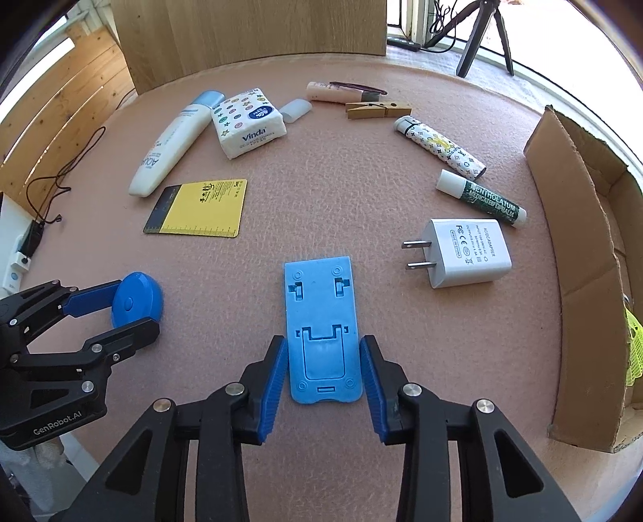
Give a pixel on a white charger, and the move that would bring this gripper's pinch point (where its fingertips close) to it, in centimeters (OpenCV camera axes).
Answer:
(462, 253), offset (7.1, -4.9, -1.6)

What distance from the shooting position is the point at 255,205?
16.4 cm

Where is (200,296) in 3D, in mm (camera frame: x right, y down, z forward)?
(-79, 12, 146)

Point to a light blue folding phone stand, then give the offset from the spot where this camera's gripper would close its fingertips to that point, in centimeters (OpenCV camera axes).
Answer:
(320, 297), offset (-0.3, -2.6, 0.0)

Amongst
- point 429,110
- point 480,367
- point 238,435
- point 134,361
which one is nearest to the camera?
point 238,435

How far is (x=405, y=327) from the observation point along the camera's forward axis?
12.7cm

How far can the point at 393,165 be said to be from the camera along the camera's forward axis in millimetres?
164

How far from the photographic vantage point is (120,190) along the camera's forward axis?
202 mm

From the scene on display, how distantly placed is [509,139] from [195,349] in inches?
12.98

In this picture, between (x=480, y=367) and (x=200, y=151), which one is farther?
(x=200, y=151)

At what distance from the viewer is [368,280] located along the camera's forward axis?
138mm

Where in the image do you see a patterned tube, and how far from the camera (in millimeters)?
[440,147], 156 millimeters

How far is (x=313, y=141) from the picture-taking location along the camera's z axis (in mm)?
180

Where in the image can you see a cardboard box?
[579, 257]

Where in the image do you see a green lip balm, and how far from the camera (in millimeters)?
(482, 197), 134 millimeters

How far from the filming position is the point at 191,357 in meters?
0.133

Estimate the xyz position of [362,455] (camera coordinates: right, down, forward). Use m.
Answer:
(0.021, 0.094, 0.106)

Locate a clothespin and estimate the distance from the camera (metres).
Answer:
(378, 109), 0.177 metres

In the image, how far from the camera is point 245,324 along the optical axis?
13.7 cm

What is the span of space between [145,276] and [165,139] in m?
0.142

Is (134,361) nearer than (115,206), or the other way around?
(134,361)

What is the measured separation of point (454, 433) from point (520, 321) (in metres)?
0.101

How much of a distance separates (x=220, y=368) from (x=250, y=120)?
18.0 centimetres
